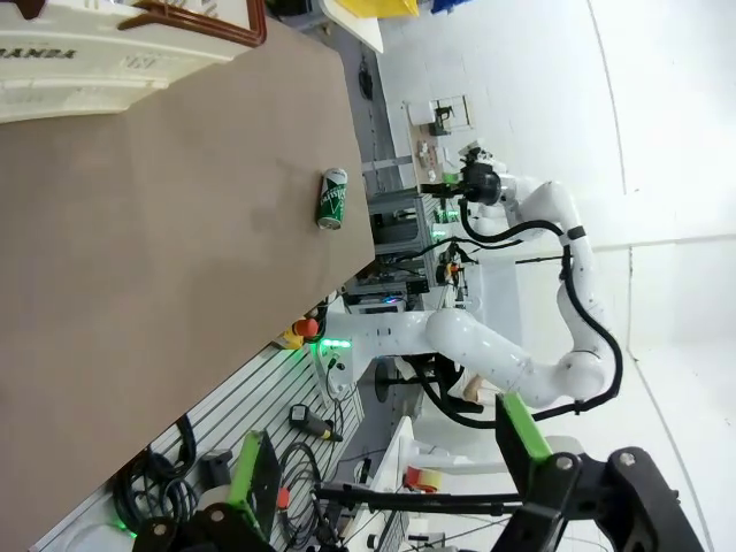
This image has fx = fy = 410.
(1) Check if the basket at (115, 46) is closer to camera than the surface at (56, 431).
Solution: yes
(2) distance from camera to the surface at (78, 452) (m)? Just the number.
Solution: 0.311
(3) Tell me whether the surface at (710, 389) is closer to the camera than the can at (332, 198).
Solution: no
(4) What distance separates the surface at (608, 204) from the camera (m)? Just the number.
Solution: 3.848
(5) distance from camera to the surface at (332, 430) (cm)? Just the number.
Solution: 109.2
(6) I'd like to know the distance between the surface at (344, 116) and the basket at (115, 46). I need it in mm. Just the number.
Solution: 823
